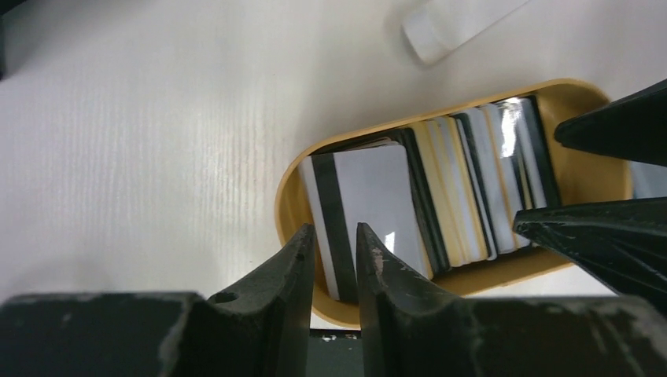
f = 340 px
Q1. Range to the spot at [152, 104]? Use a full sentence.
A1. The spot at [152, 104] appears at a camera distance of 0.190 meters.

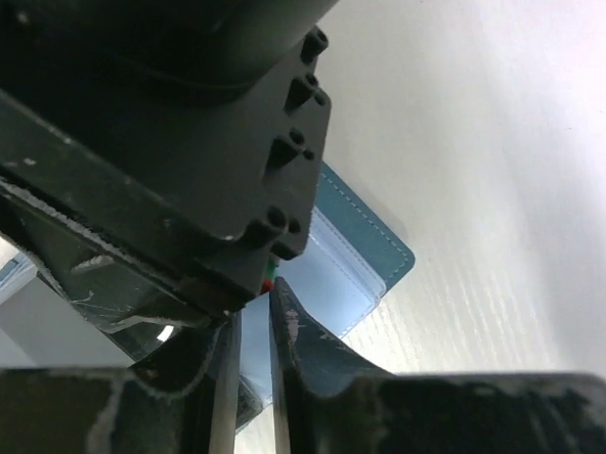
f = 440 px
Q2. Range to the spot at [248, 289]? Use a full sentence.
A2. The spot at [248, 289] appears at a camera distance of 0.067 meters.

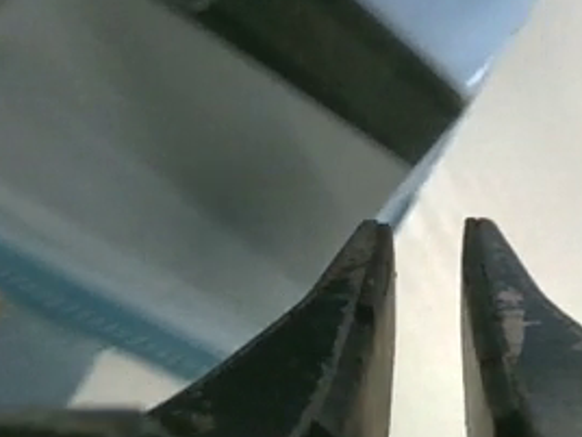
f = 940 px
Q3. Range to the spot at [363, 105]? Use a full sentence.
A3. The spot at [363, 105] appears at a camera distance of 0.198 meters.

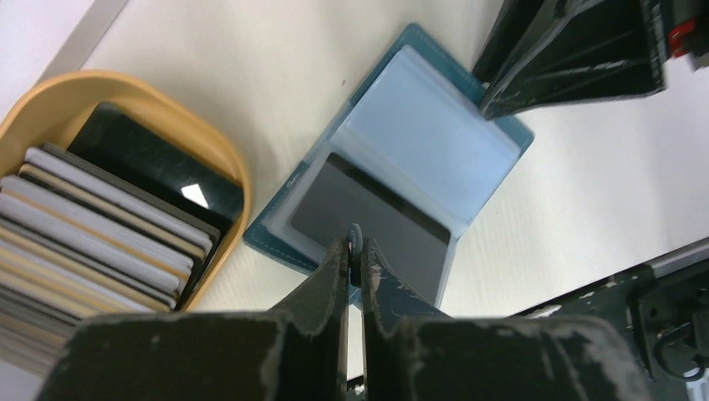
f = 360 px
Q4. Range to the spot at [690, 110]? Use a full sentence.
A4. The spot at [690, 110] appears at a camera distance of 0.247 meters.

